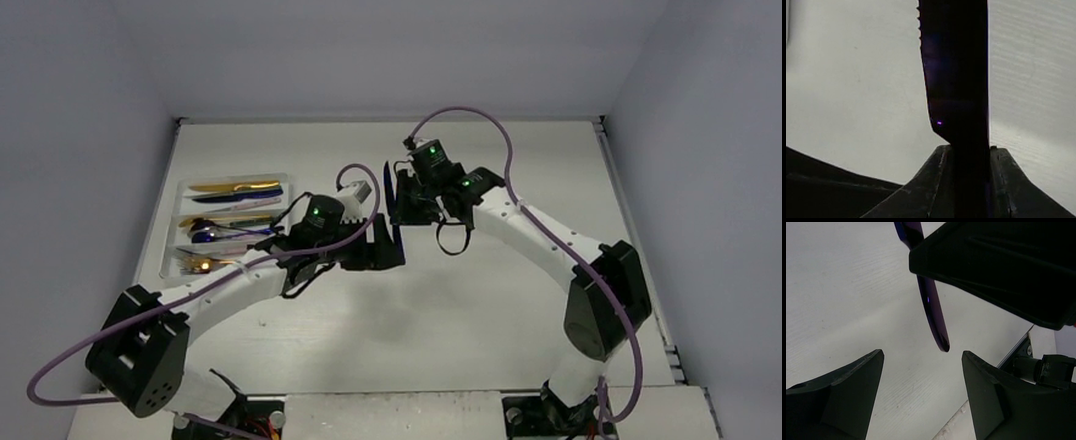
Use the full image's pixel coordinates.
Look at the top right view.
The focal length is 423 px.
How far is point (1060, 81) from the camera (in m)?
0.272
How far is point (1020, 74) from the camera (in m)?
0.281
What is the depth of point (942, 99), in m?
0.129
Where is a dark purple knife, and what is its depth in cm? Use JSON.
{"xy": [952, 2], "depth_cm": 11.3}
